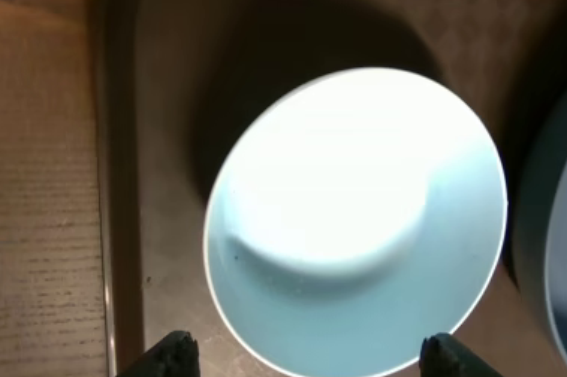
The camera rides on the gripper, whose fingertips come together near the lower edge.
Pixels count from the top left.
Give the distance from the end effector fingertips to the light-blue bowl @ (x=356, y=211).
0.133 m.
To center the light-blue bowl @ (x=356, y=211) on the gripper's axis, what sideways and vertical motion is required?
0.022 m to the right, 0.037 m down.
